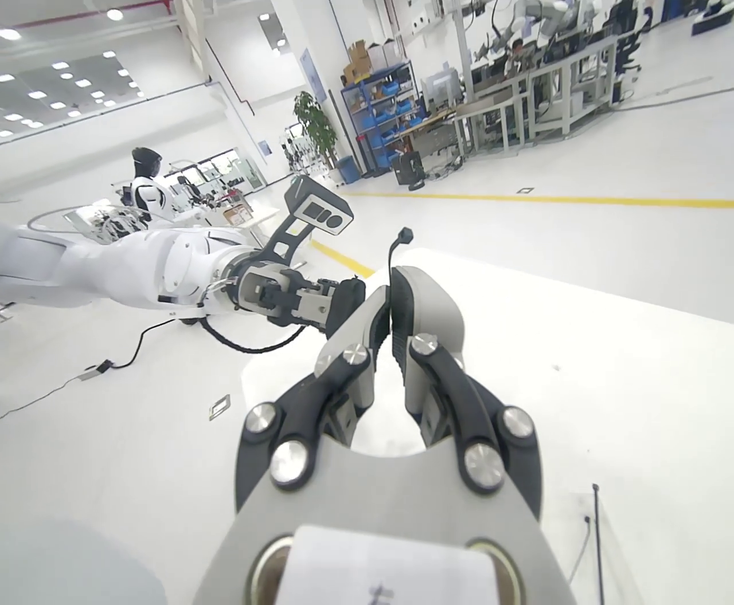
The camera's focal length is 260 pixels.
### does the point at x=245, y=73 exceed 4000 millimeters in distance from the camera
Yep.

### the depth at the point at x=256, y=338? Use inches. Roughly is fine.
80 inches from the camera.

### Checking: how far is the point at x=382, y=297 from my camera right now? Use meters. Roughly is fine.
Depth: 0.11 meters.

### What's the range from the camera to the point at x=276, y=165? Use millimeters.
About 6301 millimeters from the camera.

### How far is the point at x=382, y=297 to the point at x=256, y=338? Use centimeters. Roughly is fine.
It comes to 224 centimeters.

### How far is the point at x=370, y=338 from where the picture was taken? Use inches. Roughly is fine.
It's about 4 inches away.

